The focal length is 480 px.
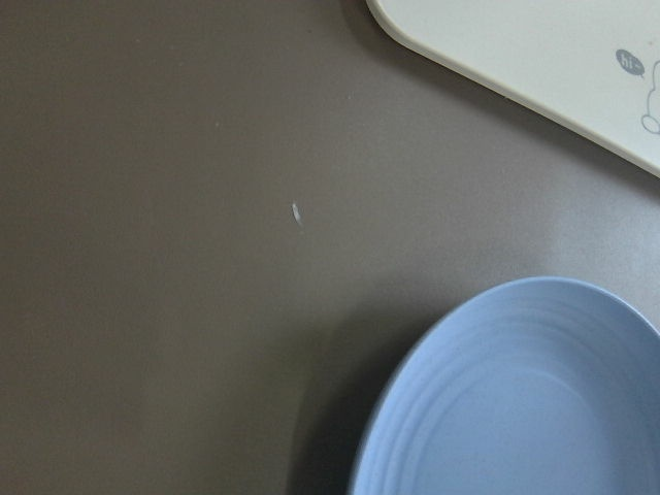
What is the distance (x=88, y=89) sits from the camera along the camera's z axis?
192mm

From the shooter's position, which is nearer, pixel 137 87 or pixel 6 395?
pixel 6 395

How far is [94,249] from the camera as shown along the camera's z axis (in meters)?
0.18

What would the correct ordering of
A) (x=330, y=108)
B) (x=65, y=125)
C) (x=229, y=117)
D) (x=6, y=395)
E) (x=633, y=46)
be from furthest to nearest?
(x=633, y=46) → (x=330, y=108) → (x=229, y=117) → (x=65, y=125) → (x=6, y=395)

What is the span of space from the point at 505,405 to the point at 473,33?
0.674ft

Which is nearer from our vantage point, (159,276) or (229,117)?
(159,276)

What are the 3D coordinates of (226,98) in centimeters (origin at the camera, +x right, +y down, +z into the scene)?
(-4.6, -6.8, 21.4)

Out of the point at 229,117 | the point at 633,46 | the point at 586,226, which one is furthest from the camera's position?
the point at 633,46

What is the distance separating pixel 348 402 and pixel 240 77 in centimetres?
15.4

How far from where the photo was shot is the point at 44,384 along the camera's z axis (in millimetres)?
171

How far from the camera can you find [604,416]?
267mm

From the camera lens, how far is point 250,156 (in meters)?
0.21

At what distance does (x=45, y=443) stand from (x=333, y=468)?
0.11 metres

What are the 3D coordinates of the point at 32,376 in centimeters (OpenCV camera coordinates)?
(-10.6, 4.5, 17.0)

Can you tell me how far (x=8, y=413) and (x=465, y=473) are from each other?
7.61 inches

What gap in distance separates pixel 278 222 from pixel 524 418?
16.1 centimetres

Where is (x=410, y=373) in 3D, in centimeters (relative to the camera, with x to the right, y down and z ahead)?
(3.4, 5.2, 20.4)

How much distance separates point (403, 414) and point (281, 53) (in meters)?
0.17

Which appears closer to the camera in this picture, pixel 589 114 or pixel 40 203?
pixel 40 203

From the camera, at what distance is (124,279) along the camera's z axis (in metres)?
0.19

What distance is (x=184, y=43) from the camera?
21.0cm

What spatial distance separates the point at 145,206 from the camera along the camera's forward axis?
194 millimetres

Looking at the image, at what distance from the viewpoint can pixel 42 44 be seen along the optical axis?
0.19m
